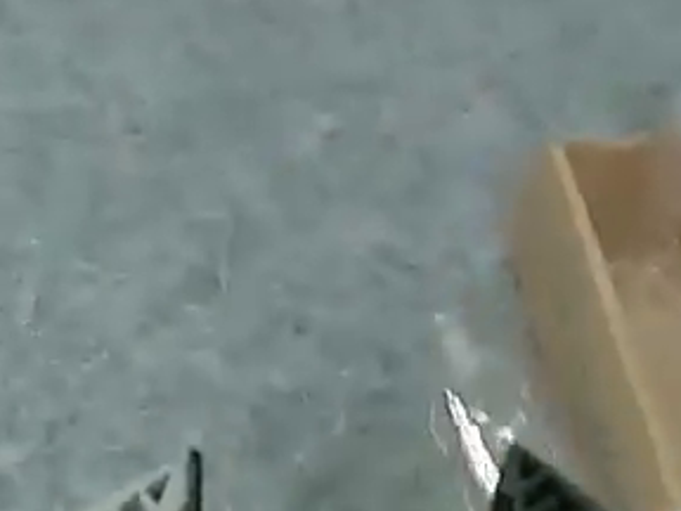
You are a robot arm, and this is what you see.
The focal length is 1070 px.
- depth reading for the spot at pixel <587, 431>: 29.4 cm
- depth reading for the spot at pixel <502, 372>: 31.1 cm
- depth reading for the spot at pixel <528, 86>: 39.0 cm
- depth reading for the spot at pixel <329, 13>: 40.2 cm
